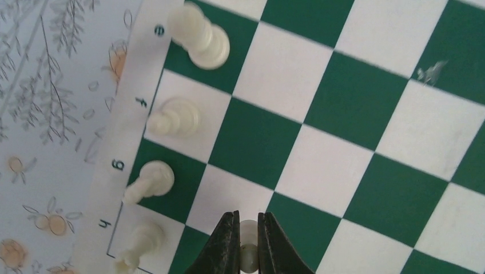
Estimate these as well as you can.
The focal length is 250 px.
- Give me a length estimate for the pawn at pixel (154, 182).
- Judging from the image, the pawn at pixel (154, 182) is about 24 mm long.
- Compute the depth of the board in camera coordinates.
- The estimated depth of the board from the camera is 120 mm.
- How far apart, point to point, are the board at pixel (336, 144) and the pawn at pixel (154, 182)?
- The vector from the board at pixel (336, 144) to the pawn at pixel (154, 182) has a length of 88 mm.
